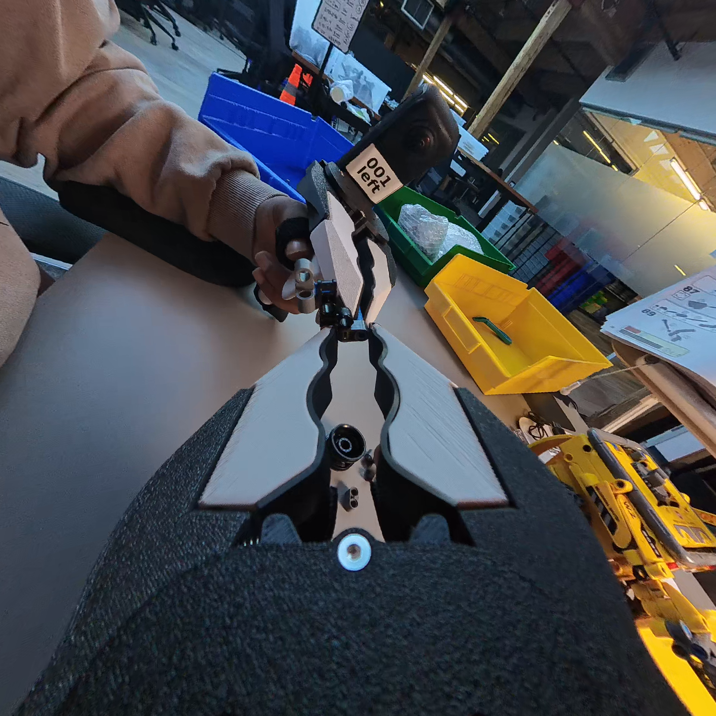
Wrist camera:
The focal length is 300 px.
Operator: Say the depth of pixel <548, 18>. Use m.
Robot: About 3.78 m
Operator: Is pixel <398, 430> less than 0.034 m away from where the picture was taken?
Robot: Nope
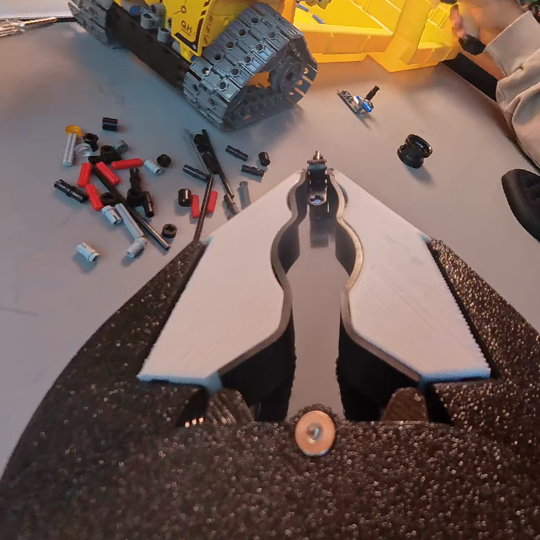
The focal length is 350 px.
Operator: Say the depth of pixel <513, 354>. Use m.
Robot: About 0.06 m
Operator: Is pixel <521, 260> less than 0.2 m away from where the picture was taken?
Robot: Nope
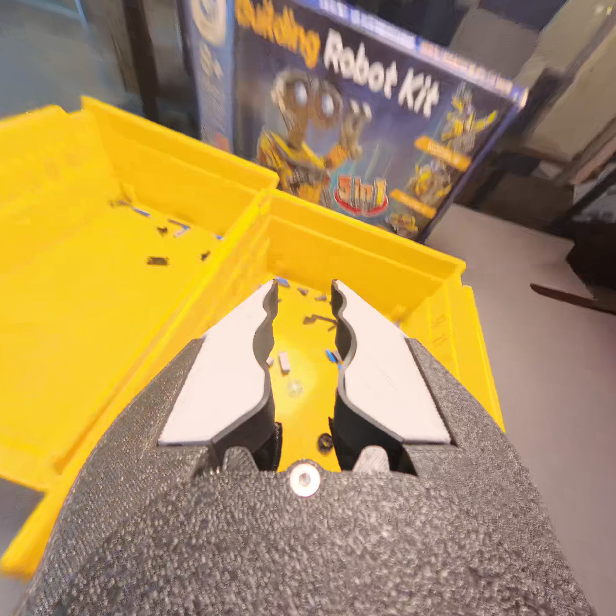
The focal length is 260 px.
Operator: Say the depth of pixel <240, 62>. Use m.
Robot: About 0.26 m
Operator: Is pixel <554, 61> less than 1 m away from where the picture was taken?
Robot: Nope
